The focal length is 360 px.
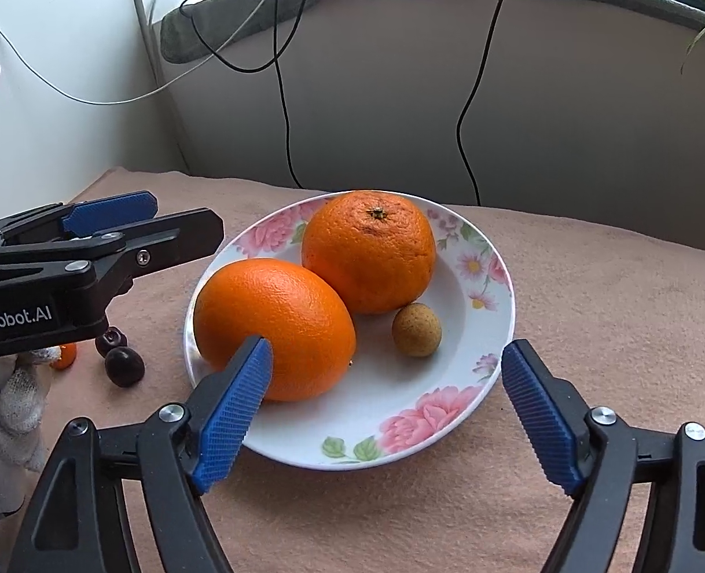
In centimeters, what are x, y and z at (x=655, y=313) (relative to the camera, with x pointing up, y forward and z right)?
(-2.4, 16.8, 19.3)

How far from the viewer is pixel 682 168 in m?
0.256

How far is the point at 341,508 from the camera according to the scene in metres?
0.140

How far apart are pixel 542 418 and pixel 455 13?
1.137 ft

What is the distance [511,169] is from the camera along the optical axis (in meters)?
0.353

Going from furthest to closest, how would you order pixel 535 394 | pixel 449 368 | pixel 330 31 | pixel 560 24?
pixel 330 31 → pixel 560 24 → pixel 449 368 → pixel 535 394

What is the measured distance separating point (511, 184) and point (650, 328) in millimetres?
252

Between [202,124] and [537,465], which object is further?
[202,124]

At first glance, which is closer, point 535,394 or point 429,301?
point 535,394

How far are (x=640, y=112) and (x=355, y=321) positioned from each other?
35.1cm

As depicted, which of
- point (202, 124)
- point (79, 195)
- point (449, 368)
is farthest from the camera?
point (202, 124)

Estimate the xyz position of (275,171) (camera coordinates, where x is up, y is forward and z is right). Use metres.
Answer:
(0.164, 0.490, -0.113)

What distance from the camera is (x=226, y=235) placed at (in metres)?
0.283

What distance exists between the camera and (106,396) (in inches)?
7.65

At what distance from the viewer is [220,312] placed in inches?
5.54

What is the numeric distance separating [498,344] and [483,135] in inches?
10.85

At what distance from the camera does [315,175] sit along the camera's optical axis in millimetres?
465

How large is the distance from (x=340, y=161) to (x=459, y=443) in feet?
1.216

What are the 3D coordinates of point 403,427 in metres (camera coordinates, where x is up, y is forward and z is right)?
(-0.060, 0.141, 0.020)

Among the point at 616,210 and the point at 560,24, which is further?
the point at 616,210

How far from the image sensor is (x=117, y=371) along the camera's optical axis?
18.9 centimetres

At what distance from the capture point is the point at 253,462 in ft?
0.528

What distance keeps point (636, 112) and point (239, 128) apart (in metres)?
0.507
